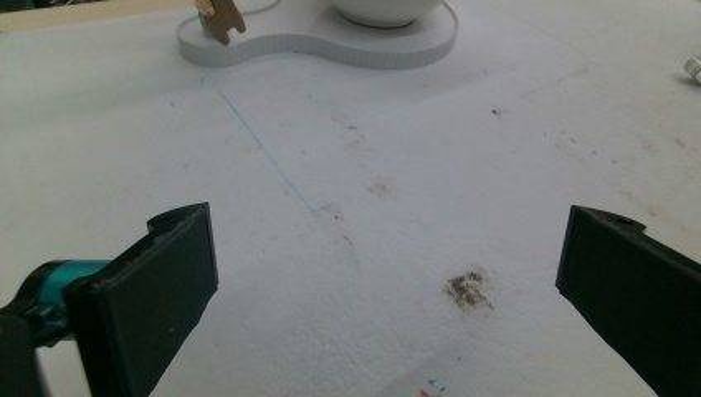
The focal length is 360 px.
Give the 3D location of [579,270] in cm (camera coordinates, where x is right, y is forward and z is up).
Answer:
(5.7, 8.8, -1.8)

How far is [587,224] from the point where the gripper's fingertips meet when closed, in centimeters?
5.5

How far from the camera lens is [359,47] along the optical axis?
0.945 feet

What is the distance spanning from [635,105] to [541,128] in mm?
112

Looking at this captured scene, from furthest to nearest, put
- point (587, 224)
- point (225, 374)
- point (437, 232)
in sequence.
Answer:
point (437, 232) → point (225, 374) → point (587, 224)

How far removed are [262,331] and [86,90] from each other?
8.23 inches

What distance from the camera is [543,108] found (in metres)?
0.288

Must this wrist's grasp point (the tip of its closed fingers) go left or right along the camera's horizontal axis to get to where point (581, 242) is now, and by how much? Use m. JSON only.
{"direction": "right", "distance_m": 0.047}

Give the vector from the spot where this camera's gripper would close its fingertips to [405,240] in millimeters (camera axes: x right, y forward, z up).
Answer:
(20, 79, -15)

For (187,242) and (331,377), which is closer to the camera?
(187,242)

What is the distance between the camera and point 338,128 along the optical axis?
0.799 ft

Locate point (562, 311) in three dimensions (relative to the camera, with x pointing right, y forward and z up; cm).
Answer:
(10.4, 17.5, -5.6)

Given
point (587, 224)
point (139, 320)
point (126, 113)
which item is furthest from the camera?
point (126, 113)

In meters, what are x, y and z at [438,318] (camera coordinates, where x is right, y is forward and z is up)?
(0.041, 0.167, -0.056)

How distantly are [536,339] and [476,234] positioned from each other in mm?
60

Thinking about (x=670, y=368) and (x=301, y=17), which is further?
(x=301, y=17)

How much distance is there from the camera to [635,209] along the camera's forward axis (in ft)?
0.743

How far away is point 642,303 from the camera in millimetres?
71

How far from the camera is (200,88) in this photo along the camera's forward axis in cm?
25.4

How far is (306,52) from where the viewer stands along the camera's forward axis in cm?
29.8

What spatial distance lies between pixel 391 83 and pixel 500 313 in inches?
7.47

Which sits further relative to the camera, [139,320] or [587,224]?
[587,224]

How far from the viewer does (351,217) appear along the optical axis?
19.8 centimetres

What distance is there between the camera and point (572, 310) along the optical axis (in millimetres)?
177

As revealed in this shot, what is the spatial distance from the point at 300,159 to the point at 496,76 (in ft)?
0.656

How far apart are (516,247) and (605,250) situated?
0.404 feet

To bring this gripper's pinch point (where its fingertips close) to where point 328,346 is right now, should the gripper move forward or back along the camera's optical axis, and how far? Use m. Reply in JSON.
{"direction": "forward", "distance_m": 0.040}
